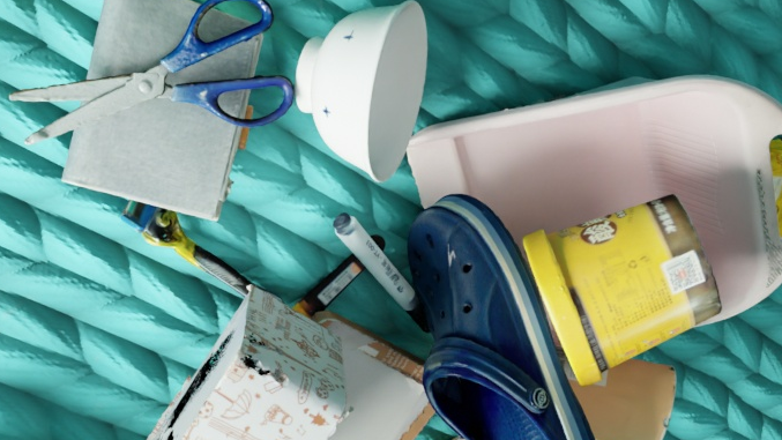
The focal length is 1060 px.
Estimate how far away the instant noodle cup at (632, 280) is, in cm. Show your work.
Opposite edges: (546, 315), (704, 256)
Physical size ≈ 12.1 cm
Size in the image = sqrt((704 - 546)^2 + (315 - 256)^2) = 169 px
Distance from the camera = focal length * physical size / size in the image = 1060 * 12.1 / 169 = 75.9 cm
